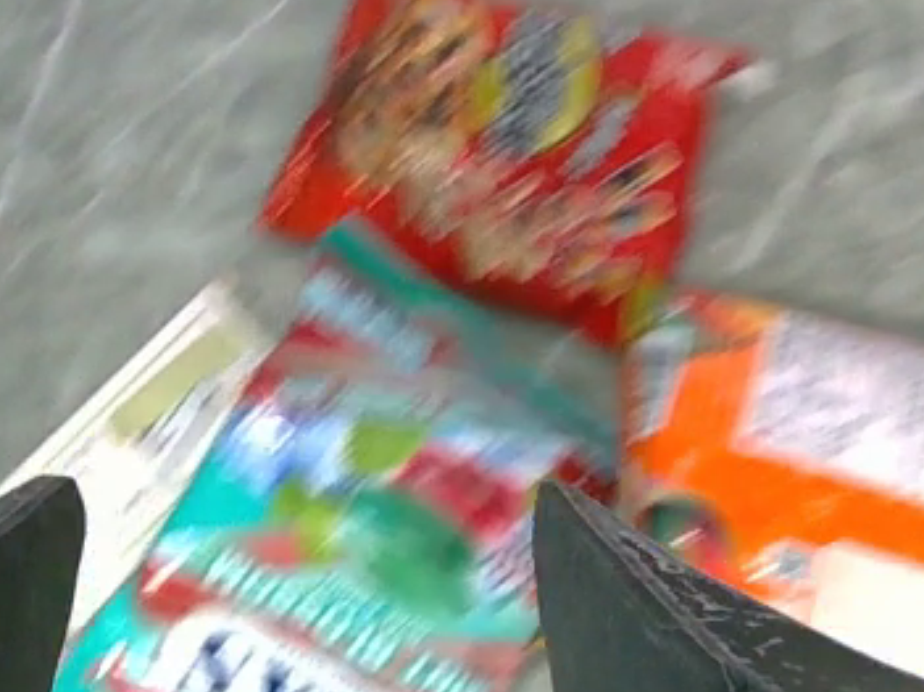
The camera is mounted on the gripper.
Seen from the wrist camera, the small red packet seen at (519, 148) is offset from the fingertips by 2.1 in to the right.
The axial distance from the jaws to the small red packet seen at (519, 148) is 7.9 in.
